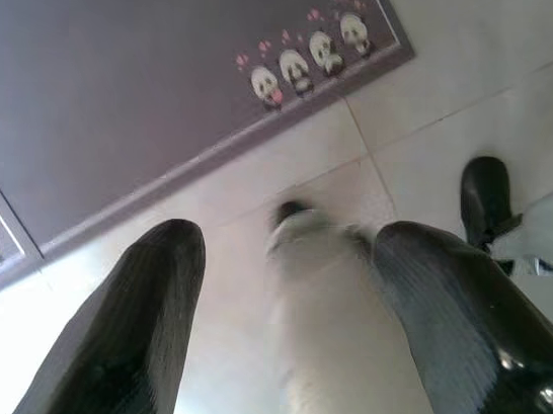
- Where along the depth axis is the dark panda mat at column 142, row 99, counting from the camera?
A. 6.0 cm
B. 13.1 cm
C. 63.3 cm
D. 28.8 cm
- C.
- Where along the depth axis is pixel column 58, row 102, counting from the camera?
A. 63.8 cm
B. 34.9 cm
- A.
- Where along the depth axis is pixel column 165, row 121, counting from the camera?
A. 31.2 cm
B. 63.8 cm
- B.
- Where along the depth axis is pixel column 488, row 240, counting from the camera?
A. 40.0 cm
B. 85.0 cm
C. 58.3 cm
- C.
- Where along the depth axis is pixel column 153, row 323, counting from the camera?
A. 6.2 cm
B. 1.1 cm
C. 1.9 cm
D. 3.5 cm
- A.
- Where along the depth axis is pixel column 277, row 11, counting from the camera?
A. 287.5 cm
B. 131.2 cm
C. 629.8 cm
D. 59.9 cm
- D.
